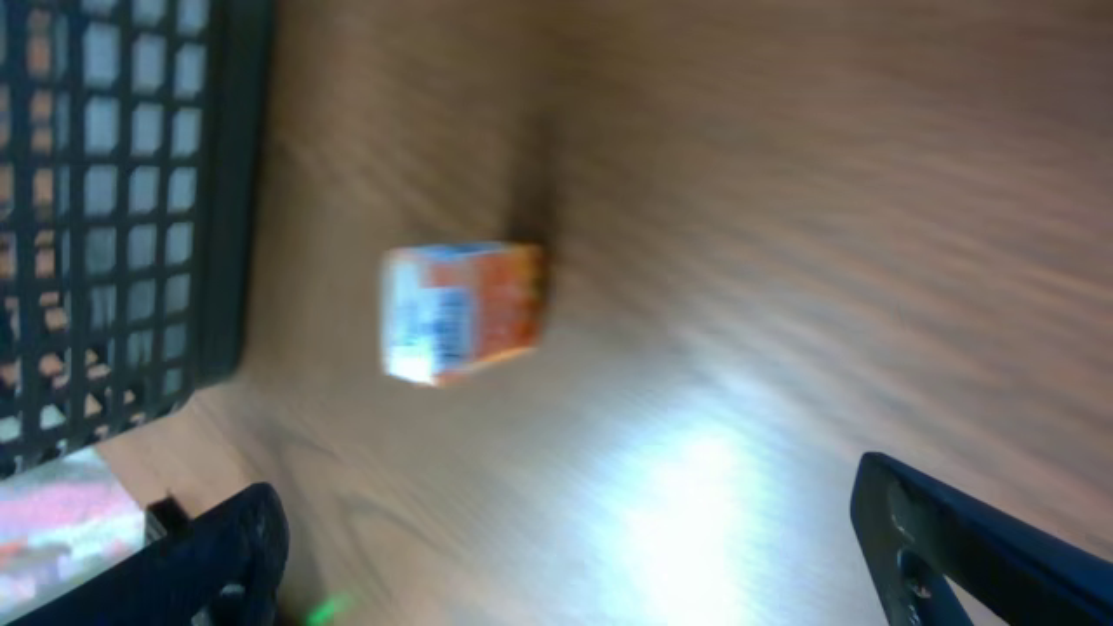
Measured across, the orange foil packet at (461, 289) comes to 0.05 meters.
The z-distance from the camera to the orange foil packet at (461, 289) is 0.23 meters.
